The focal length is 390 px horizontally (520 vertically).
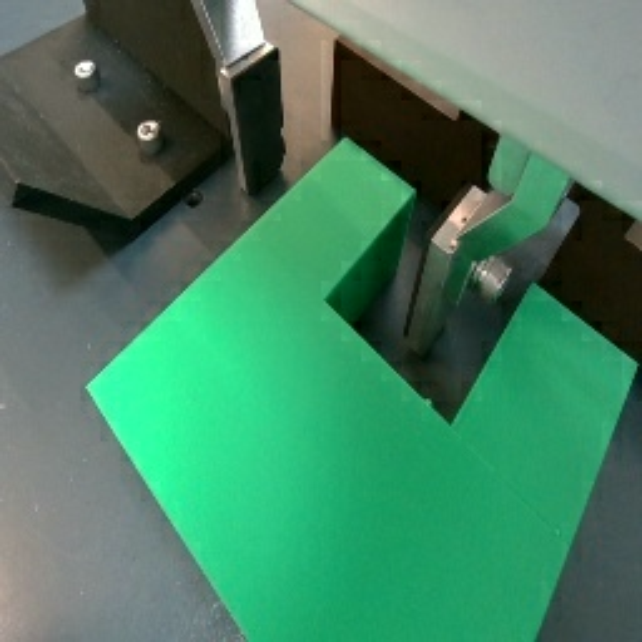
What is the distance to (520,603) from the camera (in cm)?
7.7

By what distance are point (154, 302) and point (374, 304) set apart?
80 mm

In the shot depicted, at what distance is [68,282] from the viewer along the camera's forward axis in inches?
5.70

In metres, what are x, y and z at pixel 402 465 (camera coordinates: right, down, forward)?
(0.020, 0.025, 0.089)

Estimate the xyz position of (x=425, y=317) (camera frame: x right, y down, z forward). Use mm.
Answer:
(37, -1, 130)

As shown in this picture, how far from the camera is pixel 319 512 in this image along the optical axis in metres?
0.084

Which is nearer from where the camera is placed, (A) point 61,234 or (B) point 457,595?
(B) point 457,595

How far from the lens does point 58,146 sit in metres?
0.158

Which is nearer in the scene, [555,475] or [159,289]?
[555,475]

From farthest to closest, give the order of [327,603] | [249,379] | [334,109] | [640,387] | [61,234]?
[334,109] > [61,234] > [640,387] > [249,379] > [327,603]

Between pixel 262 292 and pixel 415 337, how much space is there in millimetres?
54

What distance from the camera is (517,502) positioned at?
85 millimetres

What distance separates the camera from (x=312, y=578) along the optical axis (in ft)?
0.258

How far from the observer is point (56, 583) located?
10.3 cm

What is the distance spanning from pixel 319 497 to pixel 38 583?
8.0cm

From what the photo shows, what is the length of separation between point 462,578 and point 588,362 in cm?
5.6

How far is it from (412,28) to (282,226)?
5.8cm

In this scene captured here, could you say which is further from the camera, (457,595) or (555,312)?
(555,312)

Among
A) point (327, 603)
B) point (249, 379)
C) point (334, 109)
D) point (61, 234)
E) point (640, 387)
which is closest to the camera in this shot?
point (327, 603)

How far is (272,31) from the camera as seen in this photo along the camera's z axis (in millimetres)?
222

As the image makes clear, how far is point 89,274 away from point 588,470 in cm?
16.3

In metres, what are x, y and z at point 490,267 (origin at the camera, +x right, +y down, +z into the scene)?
(0.055, -0.012, 0.121)

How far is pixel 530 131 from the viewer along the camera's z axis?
6.3 centimetres
